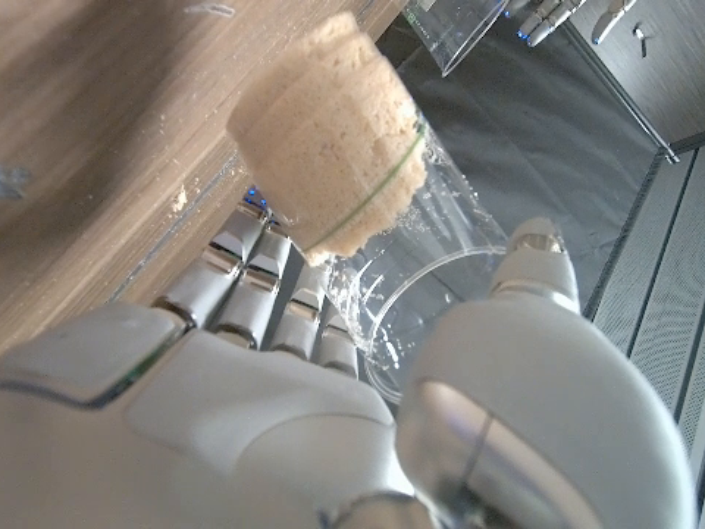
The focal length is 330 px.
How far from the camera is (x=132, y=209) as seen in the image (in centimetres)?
19.6

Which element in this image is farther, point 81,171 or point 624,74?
point 624,74

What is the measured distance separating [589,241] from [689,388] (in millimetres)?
860

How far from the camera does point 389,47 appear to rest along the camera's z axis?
777 millimetres

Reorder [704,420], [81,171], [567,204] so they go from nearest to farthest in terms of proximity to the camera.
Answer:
[81,171]
[567,204]
[704,420]

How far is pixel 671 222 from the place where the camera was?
1.780 m

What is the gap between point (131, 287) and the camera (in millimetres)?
308

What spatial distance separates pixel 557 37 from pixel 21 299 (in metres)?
1.241

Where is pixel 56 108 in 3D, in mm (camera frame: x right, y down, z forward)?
(-95, -46, 98)

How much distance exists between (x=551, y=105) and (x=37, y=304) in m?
1.120

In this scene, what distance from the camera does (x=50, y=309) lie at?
0.182 m

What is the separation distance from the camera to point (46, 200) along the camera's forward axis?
0.119m

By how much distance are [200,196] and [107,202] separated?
0.152 metres

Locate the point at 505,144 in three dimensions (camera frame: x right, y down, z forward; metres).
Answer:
(0.380, -0.276, 0.864)

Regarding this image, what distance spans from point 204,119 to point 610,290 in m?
2.054

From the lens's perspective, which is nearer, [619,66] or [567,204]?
[567,204]

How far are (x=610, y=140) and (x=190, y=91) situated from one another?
3.928 feet

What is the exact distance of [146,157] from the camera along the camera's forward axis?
0.169 metres

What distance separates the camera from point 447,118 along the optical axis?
31.65 inches

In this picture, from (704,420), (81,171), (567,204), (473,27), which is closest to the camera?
(81,171)

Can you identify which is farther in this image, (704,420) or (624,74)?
(624,74)

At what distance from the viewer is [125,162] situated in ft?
0.503

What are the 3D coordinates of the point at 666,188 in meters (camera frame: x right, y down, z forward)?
(1.685, -0.373, 1.928)
